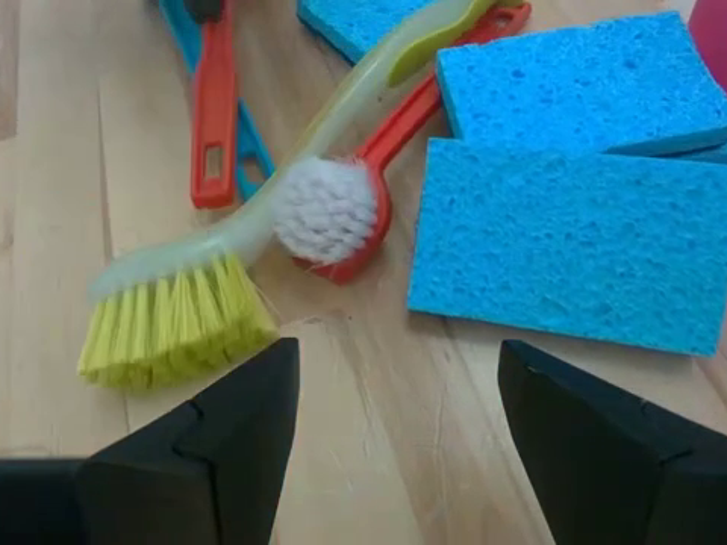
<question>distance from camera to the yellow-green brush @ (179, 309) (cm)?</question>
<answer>17.6</answer>
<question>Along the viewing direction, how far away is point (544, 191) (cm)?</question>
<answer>16.6</answer>
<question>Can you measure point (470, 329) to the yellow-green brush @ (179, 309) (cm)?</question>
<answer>11.4</answer>
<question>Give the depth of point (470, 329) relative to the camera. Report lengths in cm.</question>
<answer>20.2</answer>
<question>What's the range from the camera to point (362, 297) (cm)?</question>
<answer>21.4</answer>
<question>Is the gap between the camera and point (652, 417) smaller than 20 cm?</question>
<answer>Yes.</answer>
